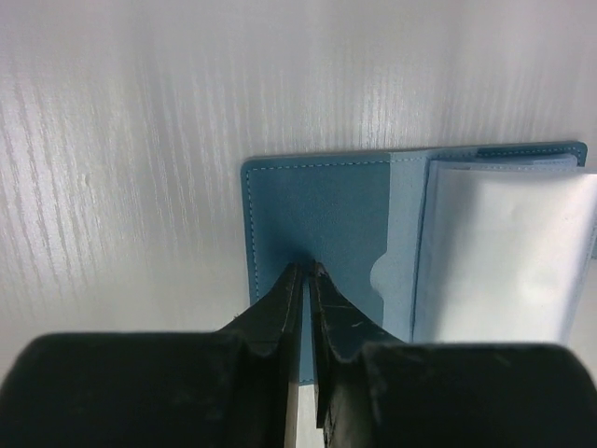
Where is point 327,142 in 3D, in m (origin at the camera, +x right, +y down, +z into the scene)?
(0.010, -0.032, 0.141)

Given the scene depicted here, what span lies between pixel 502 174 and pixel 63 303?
0.570 feet

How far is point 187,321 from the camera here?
153 millimetres

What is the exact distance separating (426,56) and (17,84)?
5.53 inches

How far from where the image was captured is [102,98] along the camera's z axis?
0.119 meters

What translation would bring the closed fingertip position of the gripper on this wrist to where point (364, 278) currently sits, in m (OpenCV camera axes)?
(0.026, 0.005, 0.011)

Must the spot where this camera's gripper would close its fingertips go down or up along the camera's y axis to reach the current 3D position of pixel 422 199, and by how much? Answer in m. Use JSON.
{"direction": "up", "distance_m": 0.030}

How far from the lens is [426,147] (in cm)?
15.1

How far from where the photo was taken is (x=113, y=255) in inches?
5.38

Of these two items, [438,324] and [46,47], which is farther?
[438,324]

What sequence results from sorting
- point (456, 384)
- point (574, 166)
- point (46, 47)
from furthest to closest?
point (574, 166) > point (46, 47) > point (456, 384)

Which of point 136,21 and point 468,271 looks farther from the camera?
point 468,271

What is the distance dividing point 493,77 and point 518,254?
7.3 cm

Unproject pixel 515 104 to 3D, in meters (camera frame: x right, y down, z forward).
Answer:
(0.091, -0.051, 0.154)

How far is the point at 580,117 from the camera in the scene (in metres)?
0.164

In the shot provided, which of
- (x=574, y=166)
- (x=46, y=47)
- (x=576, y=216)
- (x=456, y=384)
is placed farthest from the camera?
(x=574, y=166)

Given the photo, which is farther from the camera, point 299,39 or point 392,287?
point 392,287

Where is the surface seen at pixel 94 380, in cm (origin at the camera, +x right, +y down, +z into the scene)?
(-1.8, 1.4, 3.2)

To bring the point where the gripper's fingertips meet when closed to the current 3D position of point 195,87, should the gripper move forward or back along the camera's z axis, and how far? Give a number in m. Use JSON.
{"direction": "back", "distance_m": 0.025}

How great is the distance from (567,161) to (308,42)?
5.04 inches

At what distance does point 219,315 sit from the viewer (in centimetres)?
15.5

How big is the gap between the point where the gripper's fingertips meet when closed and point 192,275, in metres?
0.046

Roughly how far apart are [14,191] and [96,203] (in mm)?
25

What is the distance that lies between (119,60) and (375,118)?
0.092m

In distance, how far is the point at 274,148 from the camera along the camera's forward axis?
13.7cm

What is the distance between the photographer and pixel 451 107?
14.8 centimetres

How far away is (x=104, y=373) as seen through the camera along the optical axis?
3.2 cm
